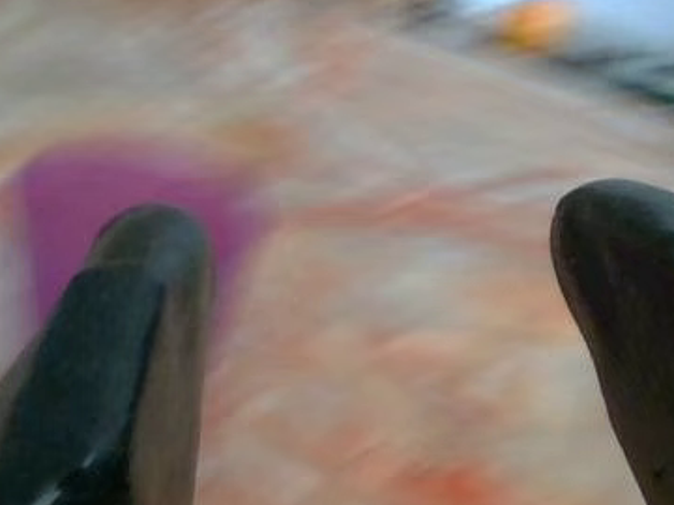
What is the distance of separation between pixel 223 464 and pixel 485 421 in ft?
0.350

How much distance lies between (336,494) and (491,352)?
0.378ft

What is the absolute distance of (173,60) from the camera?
521 millimetres

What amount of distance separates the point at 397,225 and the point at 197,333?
12.58 inches

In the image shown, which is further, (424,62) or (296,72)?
(424,62)

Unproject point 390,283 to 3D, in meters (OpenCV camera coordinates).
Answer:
(0.025, 0.015, 0.352)

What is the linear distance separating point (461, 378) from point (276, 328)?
0.079 meters

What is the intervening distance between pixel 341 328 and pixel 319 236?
0.070m

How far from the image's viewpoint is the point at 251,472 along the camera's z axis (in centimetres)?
23.8

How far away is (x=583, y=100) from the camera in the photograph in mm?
824

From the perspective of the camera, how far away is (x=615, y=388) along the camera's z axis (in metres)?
0.088

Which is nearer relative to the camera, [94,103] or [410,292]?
[410,292]

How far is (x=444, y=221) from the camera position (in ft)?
1.368

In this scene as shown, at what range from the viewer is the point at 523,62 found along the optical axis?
0.851 meters

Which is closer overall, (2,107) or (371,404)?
(371,404)

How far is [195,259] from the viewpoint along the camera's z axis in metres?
0.085

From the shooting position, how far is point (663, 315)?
0.076 meters

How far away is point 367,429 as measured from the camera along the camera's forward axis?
0.879 feet

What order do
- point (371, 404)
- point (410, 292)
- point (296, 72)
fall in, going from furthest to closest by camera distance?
point (296, 72)
point (410, 292)
point (371, 404)

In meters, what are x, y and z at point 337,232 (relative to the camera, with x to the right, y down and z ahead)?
(0.000, -0.010, 0.379)

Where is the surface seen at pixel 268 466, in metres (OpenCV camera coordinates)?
(-0.023, 0.071, 0.242)

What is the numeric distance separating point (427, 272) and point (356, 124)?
0.170 m

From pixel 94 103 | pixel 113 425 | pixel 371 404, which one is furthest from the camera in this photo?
pixel 94 103
